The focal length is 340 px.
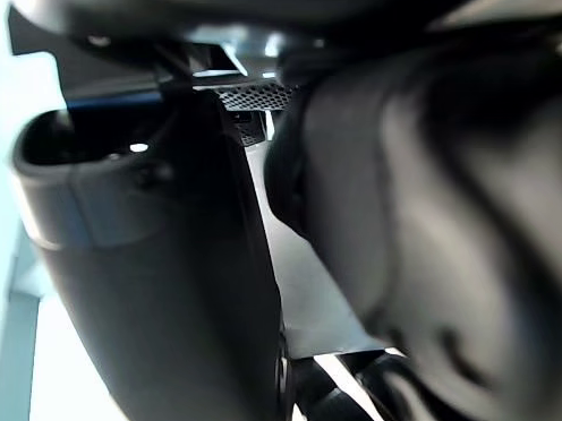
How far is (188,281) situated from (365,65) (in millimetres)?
47

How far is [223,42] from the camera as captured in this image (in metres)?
0.053

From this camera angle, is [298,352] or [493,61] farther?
[298,352]

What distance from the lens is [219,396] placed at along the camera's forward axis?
65 millimetres

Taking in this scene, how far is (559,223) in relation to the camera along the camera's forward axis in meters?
0.068

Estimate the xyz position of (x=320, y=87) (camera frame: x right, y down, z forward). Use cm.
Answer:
(0.8, -2.5, 6.8)

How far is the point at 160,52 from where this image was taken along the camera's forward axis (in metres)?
0.052

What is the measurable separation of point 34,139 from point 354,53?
0.165 ft

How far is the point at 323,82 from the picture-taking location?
0.067 meters

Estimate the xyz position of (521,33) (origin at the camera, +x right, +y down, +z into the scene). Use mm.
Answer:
(39, -29, 51)

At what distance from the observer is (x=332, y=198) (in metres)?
0.071

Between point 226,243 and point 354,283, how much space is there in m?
0.032

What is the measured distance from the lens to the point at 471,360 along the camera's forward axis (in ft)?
0.198

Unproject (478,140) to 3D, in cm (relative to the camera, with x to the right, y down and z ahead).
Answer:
(3.2, -1.1, 5.2)

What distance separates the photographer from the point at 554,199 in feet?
0.223

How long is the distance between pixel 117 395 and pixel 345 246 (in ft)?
0.166

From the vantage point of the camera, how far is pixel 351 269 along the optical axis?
0.238 ft

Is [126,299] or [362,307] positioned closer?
[126,299]
